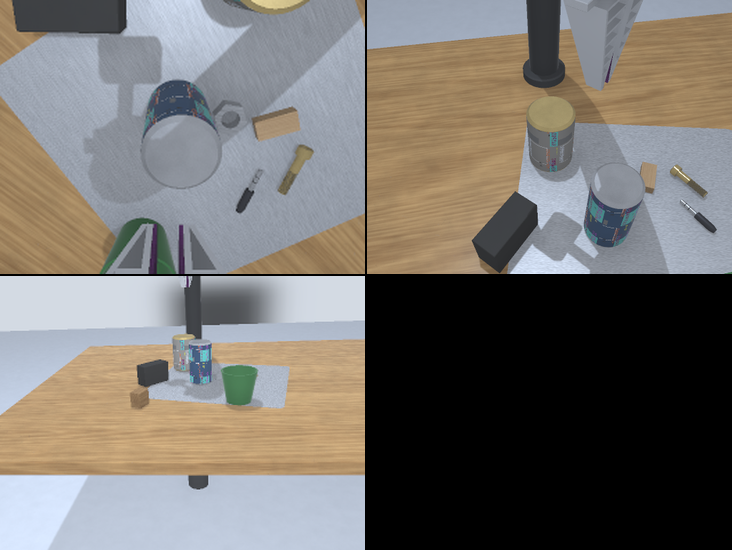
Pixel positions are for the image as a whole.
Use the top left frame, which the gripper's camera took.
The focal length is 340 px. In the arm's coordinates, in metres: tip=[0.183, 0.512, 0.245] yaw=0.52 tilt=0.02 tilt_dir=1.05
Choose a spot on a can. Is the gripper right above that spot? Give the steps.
Can: pixel (179, 137)
Going straight down, the gripper lands at: (167, 72)
Offset right in the picture: about 0.010 m
Offset up in the picture: about -0.023 m
Picture right, in the arm's axes = (cos(yaw), sin(yaw)) = (cos(0.52), sin(0.52)) = (0.868, 0.497)
Picture up, in the arm's axes = (-sin(yaw), cos(yaw)) = (-0.497, 0.868)
Move = offset right * picture right + offset up * picture up = 0.010 * (0.868, 0.497) + (-0.023) * (-0.497, 0.868) = (0.020, -0.015) m
Target = tip + move = (0.183, 0.512) + (0.020, -0.015) = (0.203, 0.497) m
Length of the move = sqrt(0.020^2 + (-0.015)^2) = 0.025 m
Lined up (within 0.02 m)? 0.025 >= 0.02, so no
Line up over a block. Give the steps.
Block: pixel (68, 7)
Going straight down, the gripper lands at: (167, 72)
Offset right in the picture: about -0.082 m
Offset up in the picture: about 0.066 m
Picture right, in the arm's axes = (cos(yaw), sin(yaw)) = (cos(0.52), sin(0.52)) = (0.868, 0.497)
Picture up, in the arm's axes = (-sin(yaw), cos(yaw)) = (-0.497, 0.868)
Move = offset right * picture right + offset up * picture up = -0.082 * (0.868, 0.497) + 0.066 * (-0.497, 0.868) = (-0.104, 0.017) m
Target = tip + move = (0.183, 0.512) + (-0.104, 0.017) = (0.079, 0.529) m
Length of the move = sqrt((-0.104)^2 + 0.017^2) = 0.105 m
Lined up to begin with (within 0.02 m)? 0.105 >= 0.02, so no
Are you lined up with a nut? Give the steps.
Nut: pixel (232, 124)
Going straight down, the gripper lands at: (167, 72)
Offset right in the picture: about 0.073 m
Offset up in the picture: about -0.057 m
Picture right, in the arm's axes = (cos(yaw), sin(yaw)) = (cos(0.52), sin(0.52)) = (0.868, 0.497)
Picture up, in the arm's axes = (-sin(yaw), cos(yaw)) = (-0.497, 0.868)
Move = offset right * picture right + offset up * picture up = 0.073 * (0.868, 0.497) + (-0.057) * (-0.497, 0.868) = (0.092, -0.013) m
Target = tip + move = (0.183, 0.512) + (0.092, -0.013) = (0.275, 0.499) m
Length of the move = sqrt(0.092^2 + (-0.013)^2) = 0.093 m
Lined up (within 0.02 m)? 0.093 >= 0.02, so no
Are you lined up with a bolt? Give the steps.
Bolt: pixel (295, 167)
Going straight down, the gripper lands at: (167, 72)
Offset right in the picture: about 0.150 m
Offset up in the picture: about -0.108 m
Picture right, in the arm's axes = (cos(yaw), sin(yaw)) = (cos(0.52), sin(0.52)) = (0.868, 0.497)
Picture up, in the arm's axes = (-sin(yaw), cos(yaw)) = (-0.497, 0.868)
Move = offset right * picture right + offset up * picture up = 0.150 * (0.868, 0.497) + (-0.108) * (-0.497, 0.868) = (0.184, -0.019) m
Target = tip + move = (0.183, 0.512) + (0.184, -0.019) = (0.367, 0.493) m
Length of the move = sqrt(0.184^2 + (-0.019)^2) = 0.185 m
Lined up (within 0.02 m)? 0.185 >= 0.02, so no
